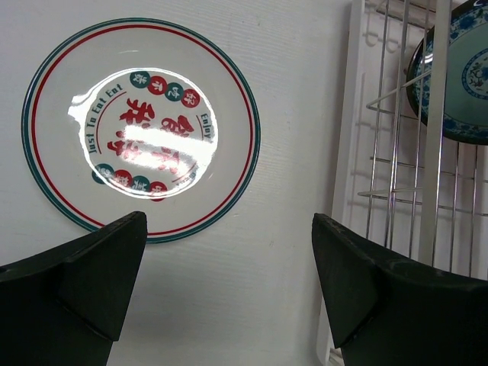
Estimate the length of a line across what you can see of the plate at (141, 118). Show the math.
Actual span: about 20.0 cm
Opposite edges: (24, 104), (257, 152)
Span in the image = sqrt((257 - 24)^2 + (152 - 104)^2) = 238 px
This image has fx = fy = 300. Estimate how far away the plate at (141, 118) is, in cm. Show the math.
Depth = focal length * actual span / span in the image = 300 * 20.0 / 238 = 25.2 cm
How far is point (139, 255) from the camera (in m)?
0.140
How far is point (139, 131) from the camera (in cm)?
27.4
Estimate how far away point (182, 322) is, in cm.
28.5
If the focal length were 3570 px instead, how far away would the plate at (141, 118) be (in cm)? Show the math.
Depth = focal length * actual span / span in the image = 3570 * 20.0 / 238 = 300.0 cm
